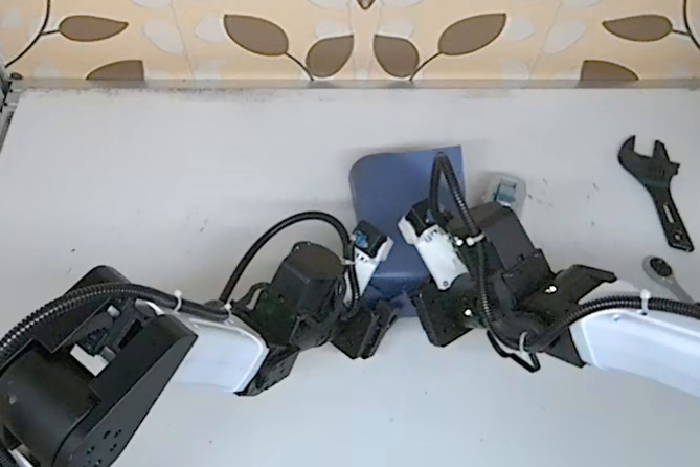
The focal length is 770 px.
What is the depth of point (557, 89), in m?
1.23
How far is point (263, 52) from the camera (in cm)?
121.7
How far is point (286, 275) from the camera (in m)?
0.76
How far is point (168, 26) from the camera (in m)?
1.18
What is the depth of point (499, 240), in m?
0.70
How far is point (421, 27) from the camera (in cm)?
118.1
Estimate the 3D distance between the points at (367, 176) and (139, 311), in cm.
54.2
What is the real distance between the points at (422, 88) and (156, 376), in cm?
83.4
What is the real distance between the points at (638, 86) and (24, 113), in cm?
98.7
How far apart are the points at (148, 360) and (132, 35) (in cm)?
76.9
